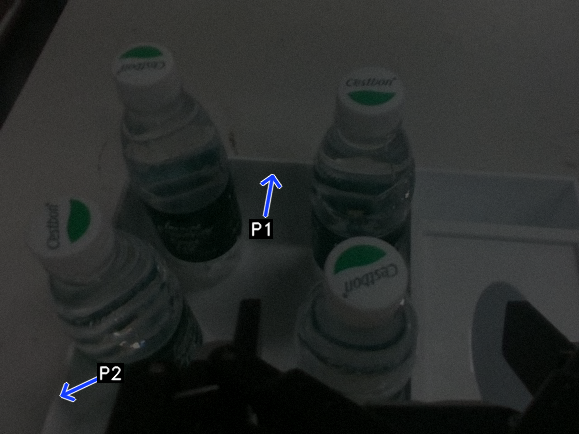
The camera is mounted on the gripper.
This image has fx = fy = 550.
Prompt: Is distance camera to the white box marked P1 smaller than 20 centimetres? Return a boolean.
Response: False

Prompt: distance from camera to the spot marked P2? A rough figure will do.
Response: 30 centimetres

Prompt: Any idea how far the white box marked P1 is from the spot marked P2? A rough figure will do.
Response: 19 centimetres

